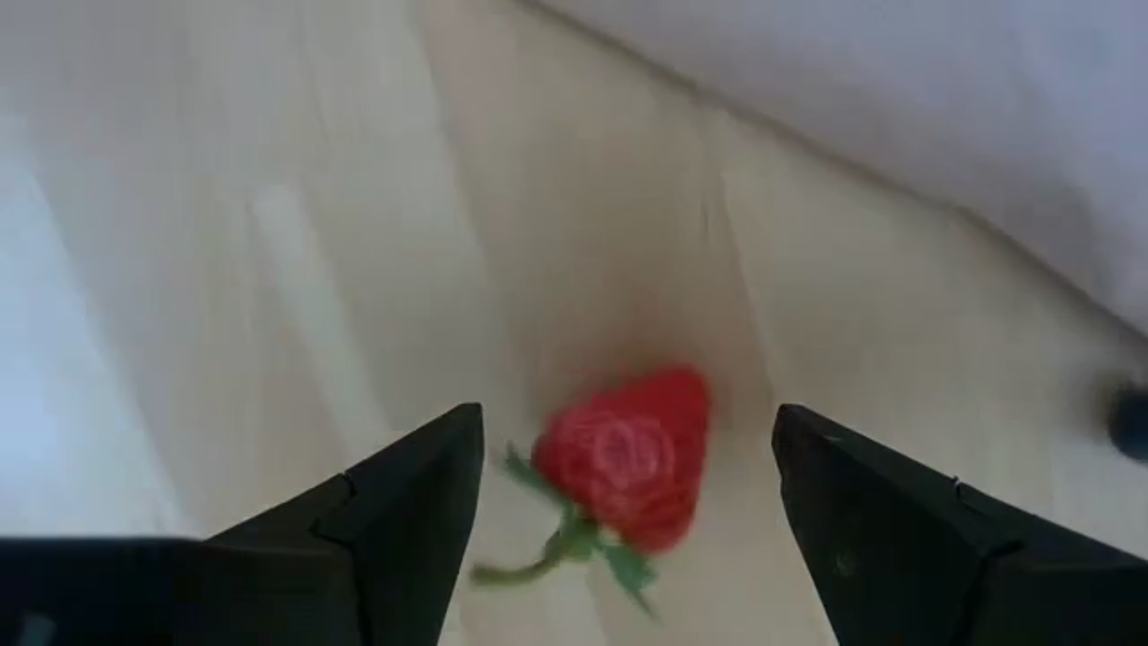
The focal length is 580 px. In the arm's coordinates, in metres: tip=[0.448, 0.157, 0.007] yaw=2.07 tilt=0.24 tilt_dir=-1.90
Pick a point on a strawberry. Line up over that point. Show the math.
Strawberry: pixel (623, 458)
Where the gripper would land: (632, 430)
Error right in the picture ≈ -0.001 m
Error up in the picture ≈ -0.003 m
Picture right, in the arm's axes = (cos(yaw), sin(yaw)) = (cos(2.07), sin(2.07)) = (-0.479, 0.878)
Picture up, in the arm's axes = (-sin(yaw), cos(yaw)) = (-0.878, -0.479)
Move = error right × picture right + error up × picture up = -0.001 × (-0.479, 0.878) + (-0.003) × (-0.878, -0.479) = (0.003, 0.001) m
Goal = tip + move = (0.448, 0.157) + (0.003, 0.001) = (0.451, 0.158) m
Length of the move = √(0.003² + 0.001²) = 0.003 m
Lined up to begin with (within 0.02 m)? 0.003 < 0.02, so yes
